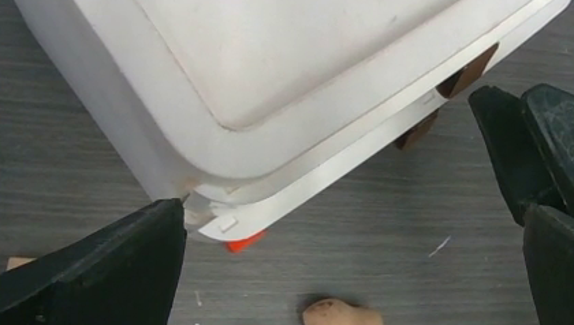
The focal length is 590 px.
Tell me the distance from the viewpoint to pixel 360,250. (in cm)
It's about 44.5 centimetres away.
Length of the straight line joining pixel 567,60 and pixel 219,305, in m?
Straight line: 0.370 metres.
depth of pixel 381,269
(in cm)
I'd estimate 44.6 centimetres.
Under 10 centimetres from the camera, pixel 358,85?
No.
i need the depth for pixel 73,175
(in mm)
The camera is 411 millimetres from pixel 73,175.
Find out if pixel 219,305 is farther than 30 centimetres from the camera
Yes.
